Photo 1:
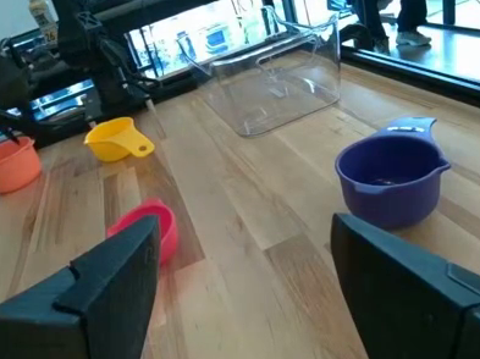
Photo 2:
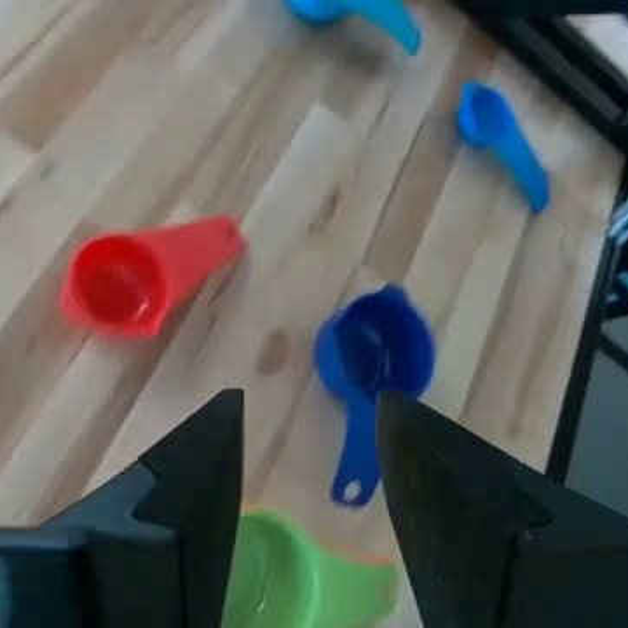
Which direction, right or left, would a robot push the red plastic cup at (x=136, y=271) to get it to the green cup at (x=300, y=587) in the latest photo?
right
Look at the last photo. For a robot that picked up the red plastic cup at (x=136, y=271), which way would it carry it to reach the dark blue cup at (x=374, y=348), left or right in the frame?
right
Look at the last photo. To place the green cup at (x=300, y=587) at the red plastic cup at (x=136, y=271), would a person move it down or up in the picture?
up
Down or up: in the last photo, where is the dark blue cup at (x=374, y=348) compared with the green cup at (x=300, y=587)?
up
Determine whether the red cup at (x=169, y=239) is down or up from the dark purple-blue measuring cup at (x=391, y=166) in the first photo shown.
down
